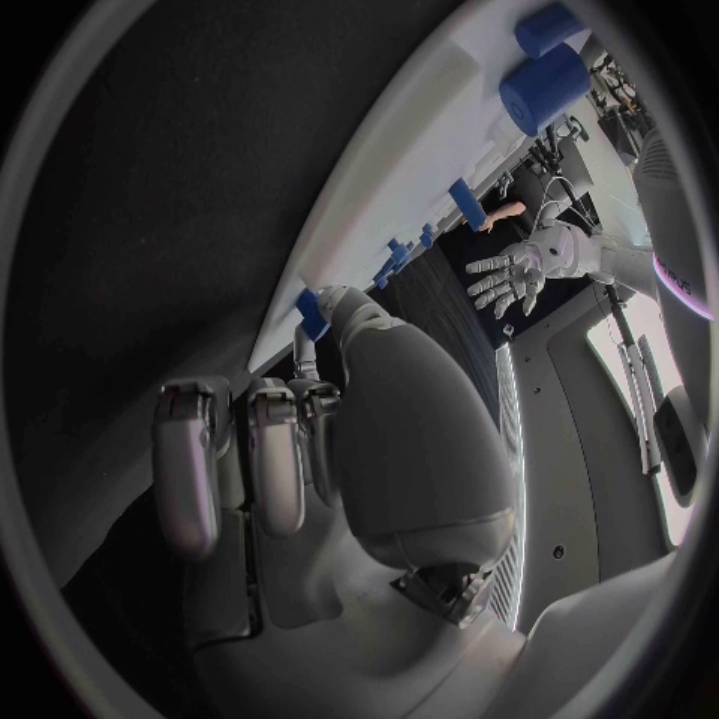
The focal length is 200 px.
(1) Tell me the distance from the camera to the spot at (228, 360). Use cm. Reply in plain English.
Solution: Its depth is about 12.7 cm.
(2) Between the spot at (264, 174) and the spot at (486, 391), what's closest to the camera? Reply in plain English.
Solution: Closer: the spot at (264, 174)
(3) Which object, the spot at (300, 244) or the spot at (457, 249), has more distance to the camera? Reply in plain English.
Solution: The spot at (457, 249) is the more distant one.
(4) Pick the nearer of the spot at (435, 268) and the spot at (375, 170). Reply in plain English.
Solution: The closer one is the spot at (375, 170).
(5) Estimate how far the spot at (457, 249) lies from the spot at (264, 174) in the physical scene. Use cm. Reply in plain English.
Solution: It's about 286.1 cm.
(6) What is the distance between the spot at (300, 244) and the spot at (435, 268), measured point to point, in cm? Reply in plain English.
Solution: roughly 215.9 cm
